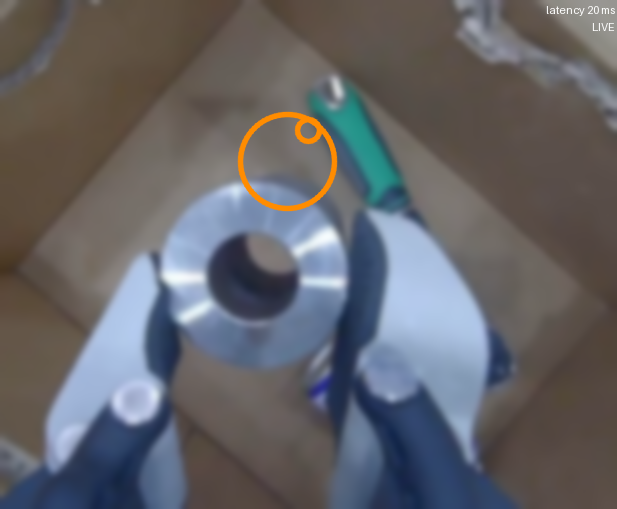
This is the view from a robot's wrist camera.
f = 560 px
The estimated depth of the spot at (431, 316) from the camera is 4 inches.
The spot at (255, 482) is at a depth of 13 inches.
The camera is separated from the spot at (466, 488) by 3 inches.
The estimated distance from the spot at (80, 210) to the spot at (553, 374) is 12 inches.
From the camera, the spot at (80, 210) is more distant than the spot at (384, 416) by 9 inches.
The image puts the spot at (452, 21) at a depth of 8 inches.
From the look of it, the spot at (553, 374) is 13 inches from the camera.
